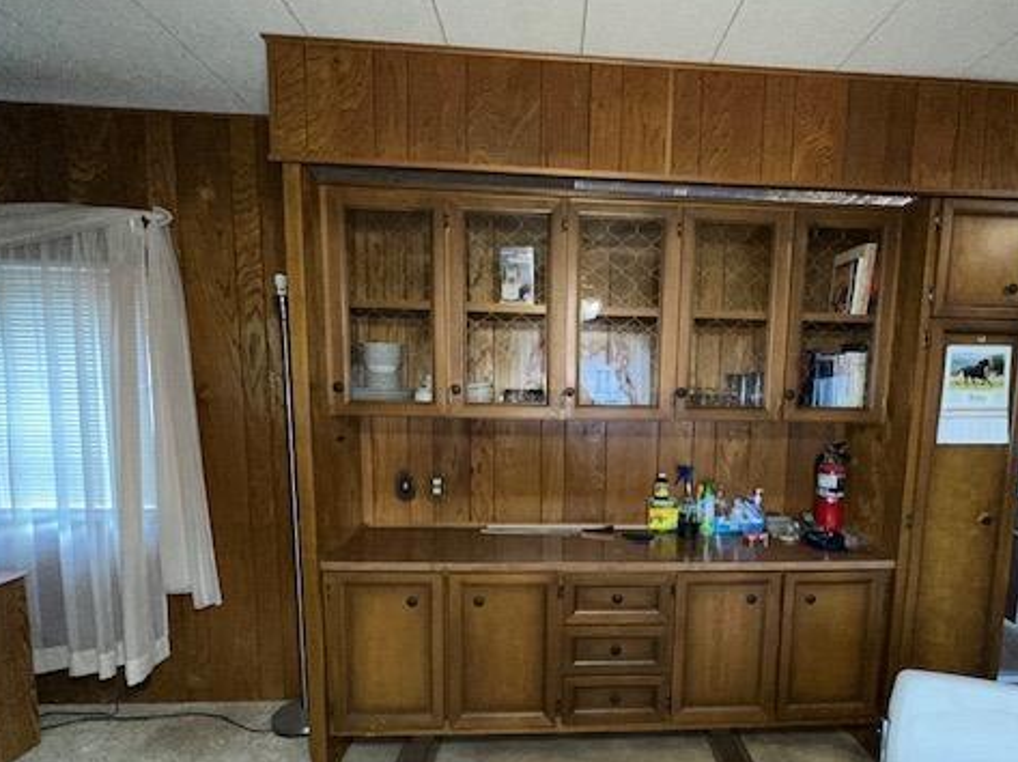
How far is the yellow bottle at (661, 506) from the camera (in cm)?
247.3
